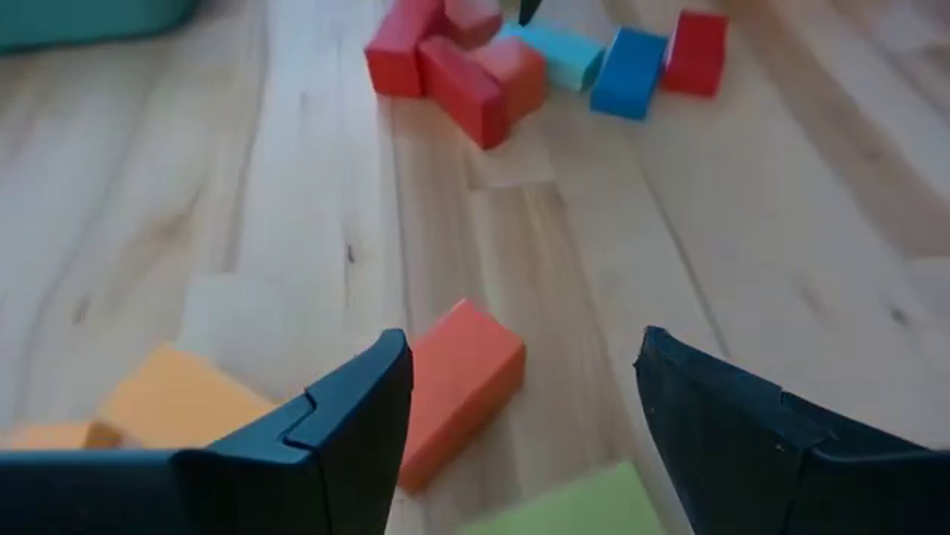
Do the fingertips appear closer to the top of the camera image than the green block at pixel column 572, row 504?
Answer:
Yes.
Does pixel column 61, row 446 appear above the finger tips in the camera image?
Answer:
No.
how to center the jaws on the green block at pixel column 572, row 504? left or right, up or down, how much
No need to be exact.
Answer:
0.02 m to the right and 0.06 m down.
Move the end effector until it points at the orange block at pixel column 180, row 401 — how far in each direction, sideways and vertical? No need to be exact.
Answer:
0.11 m to the left and 0.04 m down.
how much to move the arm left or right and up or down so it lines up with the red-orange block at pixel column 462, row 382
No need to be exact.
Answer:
0.02 m to the left and 0.03 m down.
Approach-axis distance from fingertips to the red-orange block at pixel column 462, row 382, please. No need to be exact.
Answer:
0.04 m.
